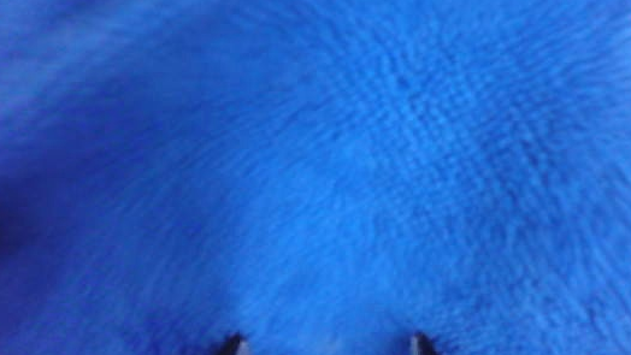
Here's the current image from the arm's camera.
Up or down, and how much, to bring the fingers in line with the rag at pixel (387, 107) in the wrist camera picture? up by 2.5 centimetres
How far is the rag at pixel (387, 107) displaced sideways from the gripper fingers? right by 0.9 centimetres
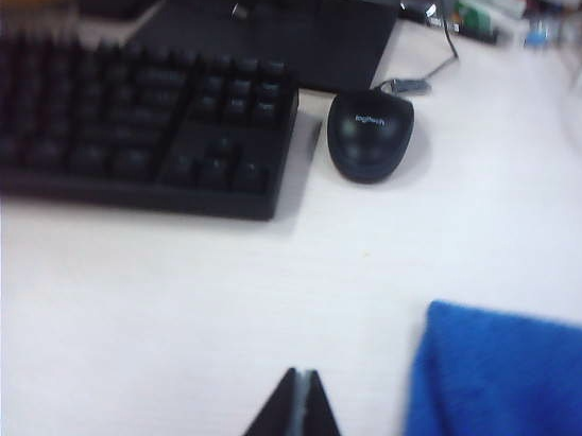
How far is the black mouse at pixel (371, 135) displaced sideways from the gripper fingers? right by 2.2 centimetres
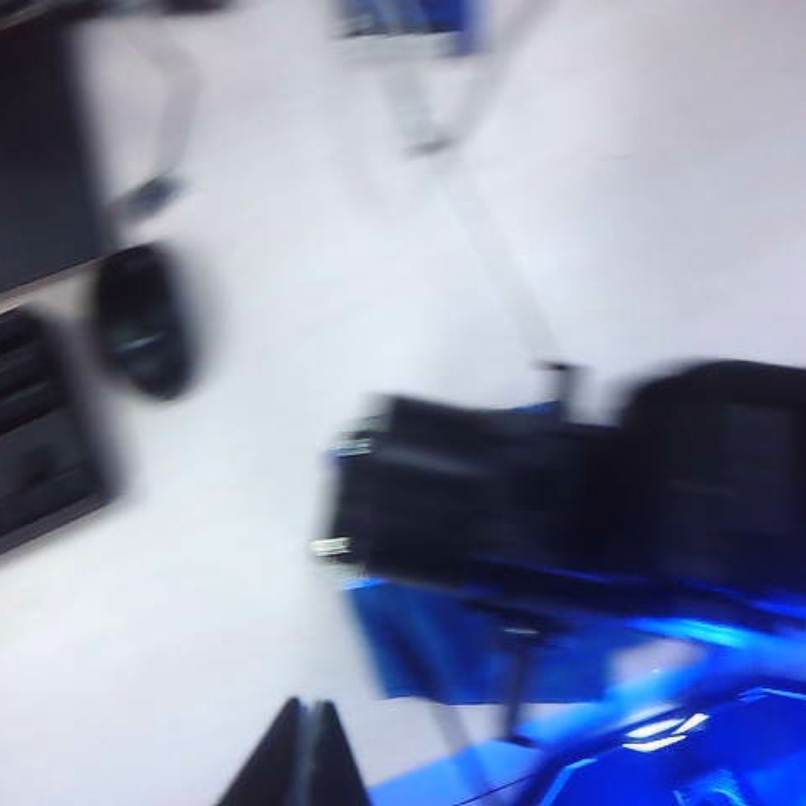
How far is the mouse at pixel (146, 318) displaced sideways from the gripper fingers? left by 14.1 centimetres
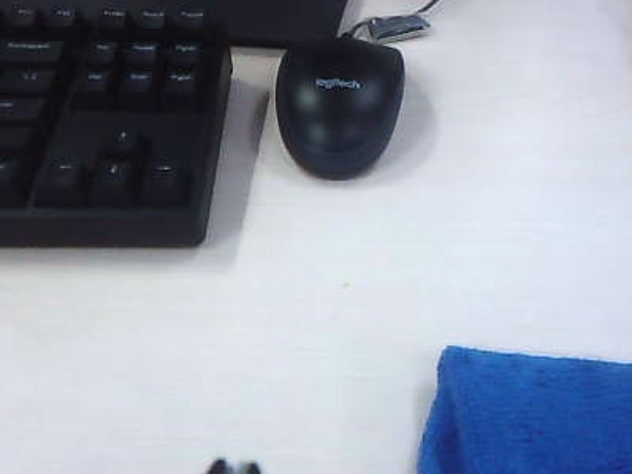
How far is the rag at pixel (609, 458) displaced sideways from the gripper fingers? right by 9.4 centimetres
